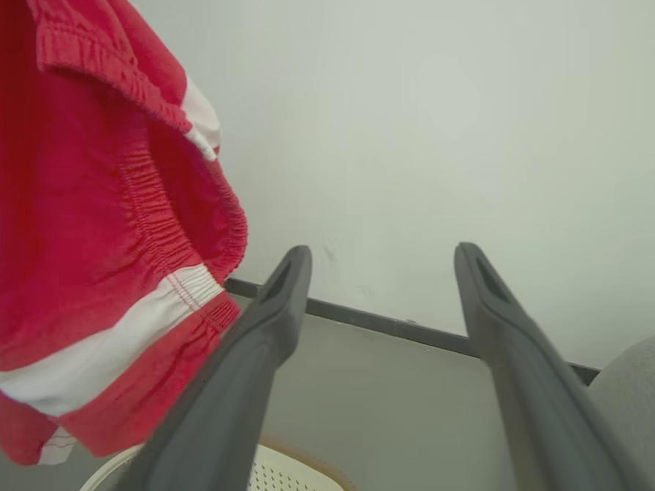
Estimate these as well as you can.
If you measured from the camera, would the spot at (x=284, y=33) or the spot at (x=215, y=79) be closer?
The spot at (x=284, y=33) and the spot at (x=215, y=79) differ in depth, and the closer of them is the spot at (x=284, y=33).
How far apart, point to point, are the spot at (x=284, y=33) and the spot at (x=36, y=4) (m)? A rough figure will do.
The actual distance between the spot at (x=284, y=33) and the spot at (x=36, y=4) is close to 0.61 metres.
Estimate depth: the spot at (x=36, y=4). (Unit: m) A rough figure will do.
The spot at (x=36, y=4) sits 0.14 metres from the camera.
which is deeper the spot at (x=648, y=433) or the spot at (x=305, y=61)
Between the spot at (x=648, y=433) and the spot at (x=305, y=61), the one lying at greater depth is the spot at (x=305, y=61).
How far apart, point to point, are the spot at (x=215, y=79) and the spot at (x=635, y=166) (m)? A rough figure will do.
The spot at (x=635, y=166) lies at a distance from the spot at (x=215, y=79) of about 0.77 metres.
Let me know the depth of the spot at (x=455, y=96). (Unit: m) A rough figure will do.
The spot at (x=455, y=96) appears at a camera distance of 0.59 metres.
